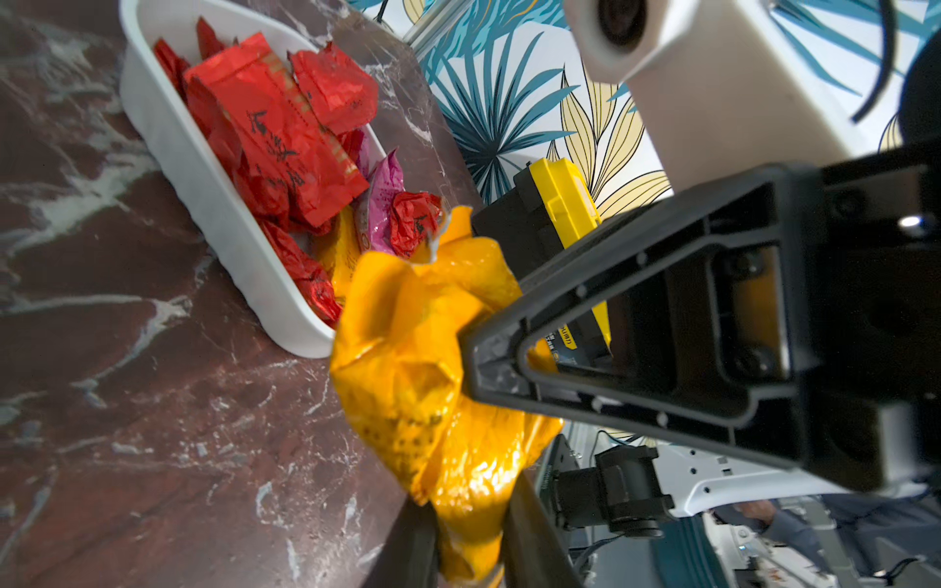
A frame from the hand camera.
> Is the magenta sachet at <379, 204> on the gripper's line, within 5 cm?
No
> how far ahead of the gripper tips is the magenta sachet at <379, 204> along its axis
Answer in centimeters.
Looking down the gripper's axis, the fingertips are behind the magenta sachet at <379, 204> by 21.0 cm.
